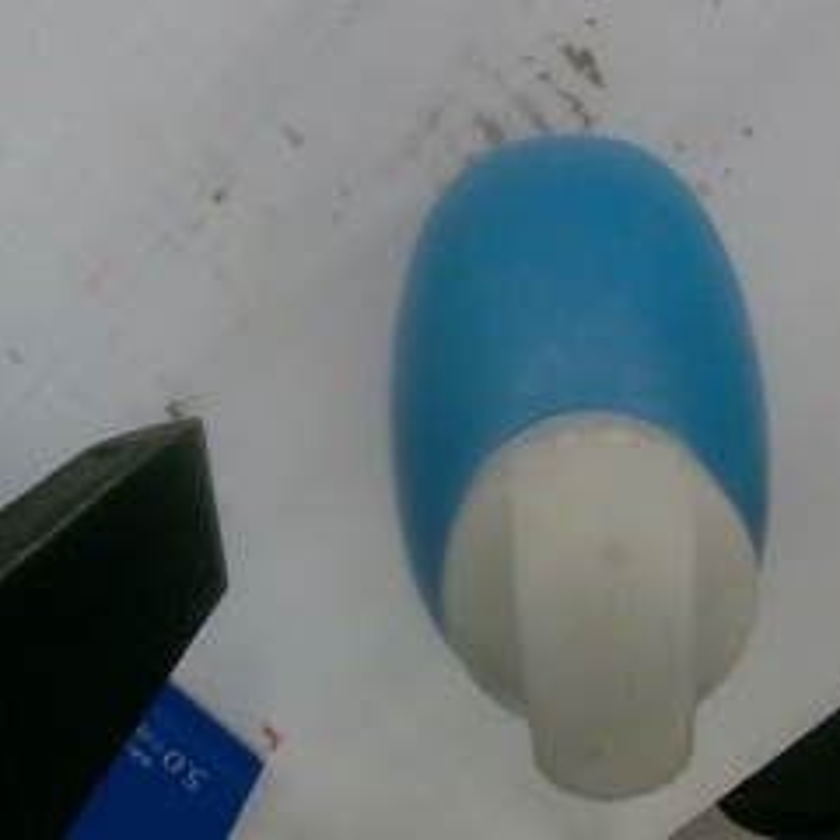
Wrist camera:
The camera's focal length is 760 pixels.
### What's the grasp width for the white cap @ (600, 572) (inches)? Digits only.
1.2

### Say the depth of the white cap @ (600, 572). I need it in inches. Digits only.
2.8

